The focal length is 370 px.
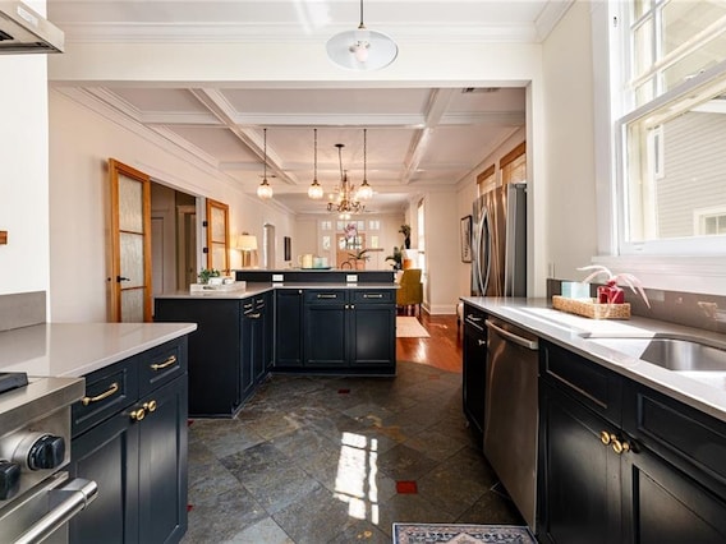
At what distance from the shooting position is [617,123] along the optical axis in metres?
1.94

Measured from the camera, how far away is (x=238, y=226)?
25.1ft

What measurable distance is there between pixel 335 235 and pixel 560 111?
10697 millimetres

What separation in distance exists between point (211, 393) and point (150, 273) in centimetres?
218

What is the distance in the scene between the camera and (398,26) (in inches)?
105

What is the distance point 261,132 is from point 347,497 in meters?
4.36

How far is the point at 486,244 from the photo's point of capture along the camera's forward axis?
3077 millimetres

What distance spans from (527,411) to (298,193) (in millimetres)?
7529

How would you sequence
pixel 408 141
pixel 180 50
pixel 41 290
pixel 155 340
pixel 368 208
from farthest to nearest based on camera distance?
1. pixel 368 208
2. pixel 408 141
3. pixel 180 50
4. pixel 41 290
5. pixel 155 340

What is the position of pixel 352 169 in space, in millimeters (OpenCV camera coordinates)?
(-191, -1854, 6625)

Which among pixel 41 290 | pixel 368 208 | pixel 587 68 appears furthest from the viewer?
pixel 368 208

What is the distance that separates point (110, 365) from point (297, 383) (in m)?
2.66

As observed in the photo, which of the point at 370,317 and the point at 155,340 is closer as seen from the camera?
the point at 155,340

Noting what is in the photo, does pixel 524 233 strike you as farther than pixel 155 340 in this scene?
Yes

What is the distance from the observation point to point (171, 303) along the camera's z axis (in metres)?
2.90

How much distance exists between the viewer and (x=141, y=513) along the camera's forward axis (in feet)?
4.11

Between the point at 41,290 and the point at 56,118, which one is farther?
the point at 56,118

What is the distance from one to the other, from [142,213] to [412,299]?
16.3 ft

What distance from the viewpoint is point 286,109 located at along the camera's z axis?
404 cm

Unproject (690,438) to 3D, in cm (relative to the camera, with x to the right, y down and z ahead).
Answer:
(69, 35, 76)

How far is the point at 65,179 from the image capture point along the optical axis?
3.26 m

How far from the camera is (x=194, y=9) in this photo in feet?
8.24

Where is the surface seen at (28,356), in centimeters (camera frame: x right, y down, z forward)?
(-95, 24, 106)
